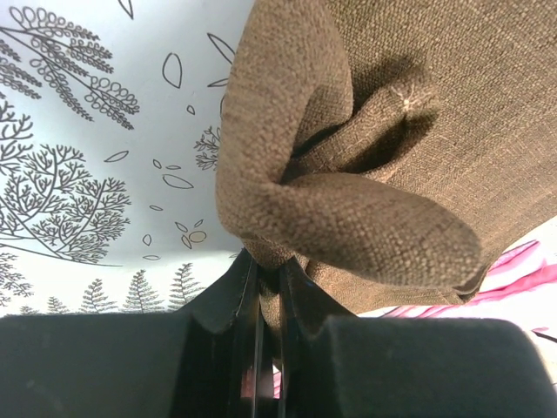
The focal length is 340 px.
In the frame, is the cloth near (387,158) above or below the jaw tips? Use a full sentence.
In the frame, the cloth near (387,158) is above the jaw tips.
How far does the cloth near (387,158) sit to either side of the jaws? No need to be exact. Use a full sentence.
The arm's lateral step to align the jaws with the cloth near (387,158) is 0.04 meters to the right.
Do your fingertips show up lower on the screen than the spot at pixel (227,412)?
No.
